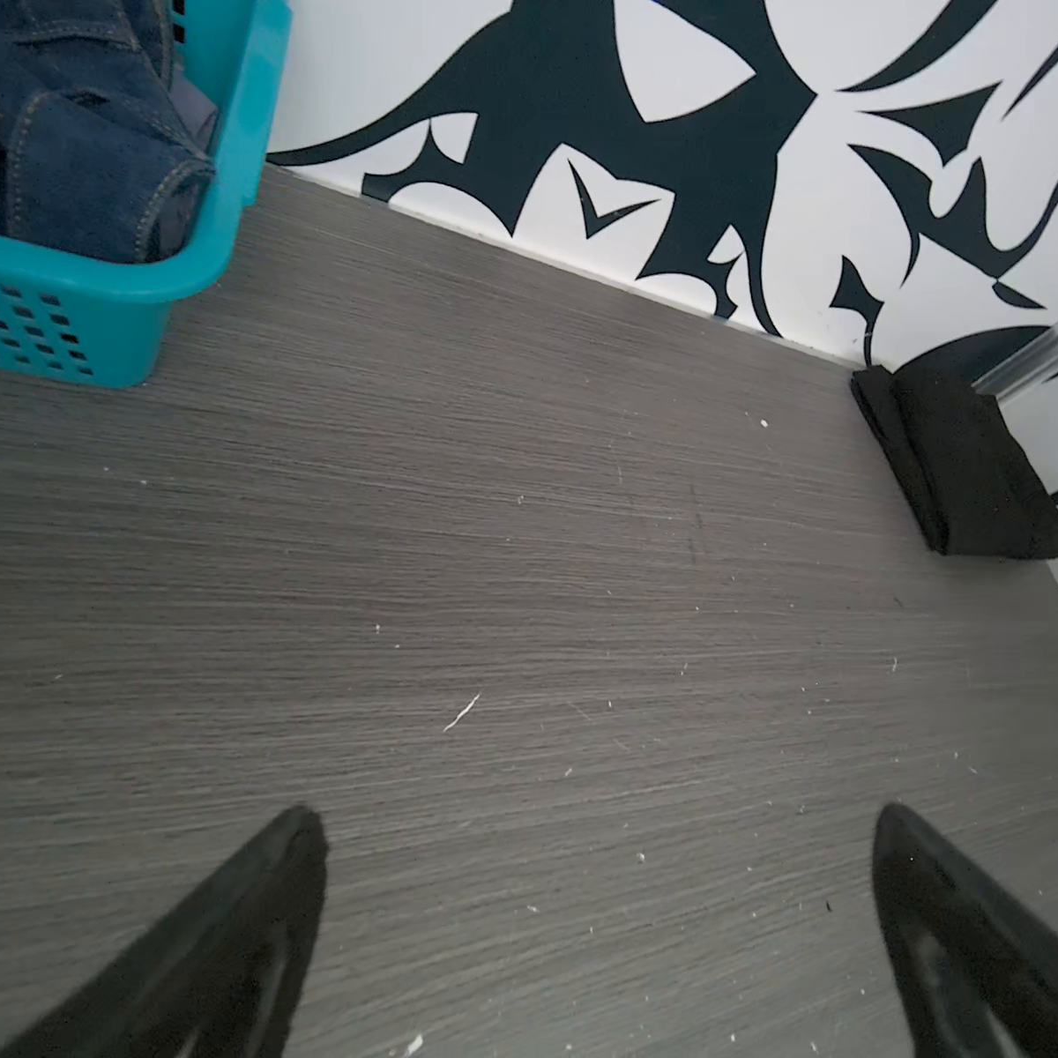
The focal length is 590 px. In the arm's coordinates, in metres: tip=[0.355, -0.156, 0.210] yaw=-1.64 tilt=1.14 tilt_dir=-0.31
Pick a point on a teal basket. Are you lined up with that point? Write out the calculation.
Teal basket: pixel (48, 317)
Going straight down, the gripper lands at: (360, 913)
Gap right in the image ≈ -0.161 m
Gap up in the image ≈ 0.174 m
Image right, in the arm's axes = (cos(yaw), sin(yaw)) = (cos(-1.64), sin(-1.64)) = (-0.069, -0.998)
Image up, in the arm's axes = (-sin(yaw), cos(yaw)) = (0.998, -0.069)
Move = gap right × image right + gap up × image up = -0.161 × (-0.069, -0.998) + 0.174 × (0.998, -0.069) = (0.185, 0.149) m
Target = tip + move = (0.355, -0.156) + (0.185, 0.149) = (0.540, -0.007) m
Length of the move = √(0.185² + 0.149²) = 0.238 m
Lined up (within 0.02 m)? 0.238 ≥ 0.02, so no
